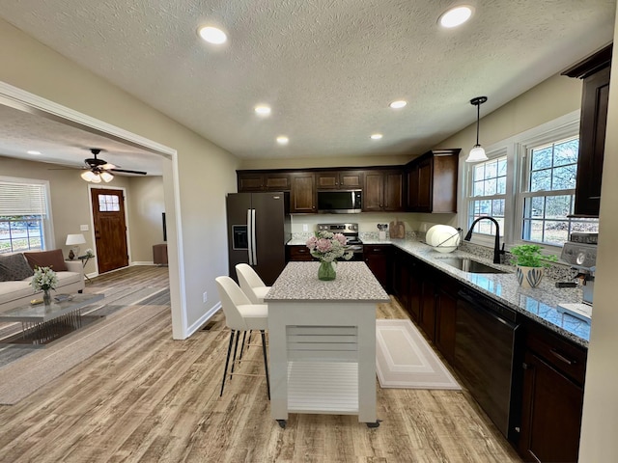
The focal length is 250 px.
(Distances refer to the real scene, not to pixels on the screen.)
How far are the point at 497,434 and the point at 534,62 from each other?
251 cm

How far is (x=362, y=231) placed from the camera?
16.2 ft

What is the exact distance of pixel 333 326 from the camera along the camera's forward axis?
167 centimetres

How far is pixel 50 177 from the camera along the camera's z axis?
192 inches

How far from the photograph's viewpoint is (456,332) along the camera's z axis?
209 centimetres

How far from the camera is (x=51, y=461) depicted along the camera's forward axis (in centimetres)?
149

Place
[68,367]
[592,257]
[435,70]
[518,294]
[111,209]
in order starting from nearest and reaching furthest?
[592,257], [518,294], [435,70], [68,367], [111,209]

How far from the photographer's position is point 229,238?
167 inches

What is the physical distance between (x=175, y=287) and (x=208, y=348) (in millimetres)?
762

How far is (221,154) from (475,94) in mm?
3386

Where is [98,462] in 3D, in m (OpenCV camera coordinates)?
(-1.22, 1.34, 1.47)

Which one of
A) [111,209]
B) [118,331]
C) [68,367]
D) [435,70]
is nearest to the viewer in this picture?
[435,70]

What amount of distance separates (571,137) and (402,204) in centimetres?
272

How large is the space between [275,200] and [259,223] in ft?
1.52

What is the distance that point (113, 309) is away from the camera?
3.82m

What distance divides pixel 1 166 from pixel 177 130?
12.6 ft

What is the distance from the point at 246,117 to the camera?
8.90 feet

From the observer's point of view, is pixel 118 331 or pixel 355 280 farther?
pixel 118 331

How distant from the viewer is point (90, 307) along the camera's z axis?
3896 mm

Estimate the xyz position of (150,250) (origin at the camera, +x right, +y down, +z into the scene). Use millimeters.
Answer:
(-4297, 509, 6855)

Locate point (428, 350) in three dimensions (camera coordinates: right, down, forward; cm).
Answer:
(121, 121, 257)

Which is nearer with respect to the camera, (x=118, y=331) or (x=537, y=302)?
(x=537, y=302)

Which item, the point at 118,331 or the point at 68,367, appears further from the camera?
the point at 118,331
